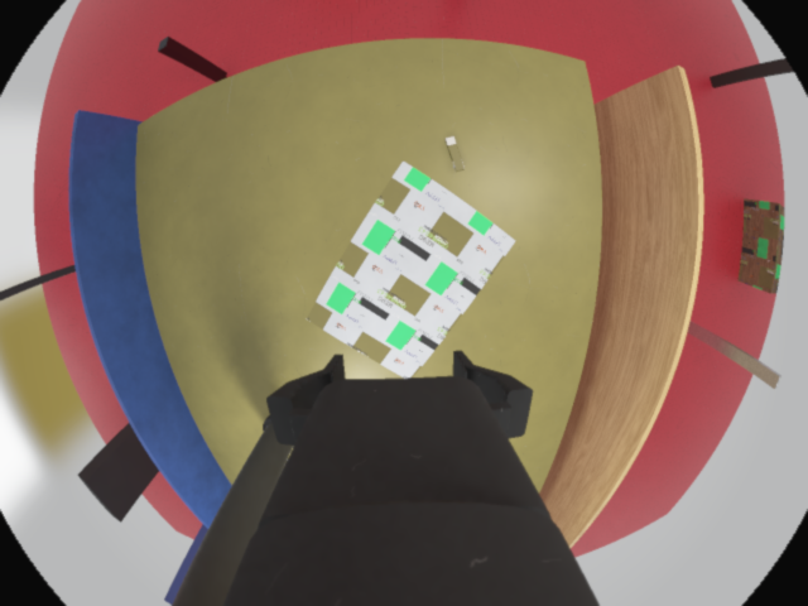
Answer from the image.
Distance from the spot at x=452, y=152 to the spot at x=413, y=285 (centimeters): 21.2 cm
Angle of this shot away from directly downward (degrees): 18 deg
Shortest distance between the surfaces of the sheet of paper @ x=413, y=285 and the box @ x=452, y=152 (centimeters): 2.9 cm
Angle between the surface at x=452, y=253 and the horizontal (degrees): 0 deg
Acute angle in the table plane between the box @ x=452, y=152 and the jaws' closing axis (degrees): 74 deg
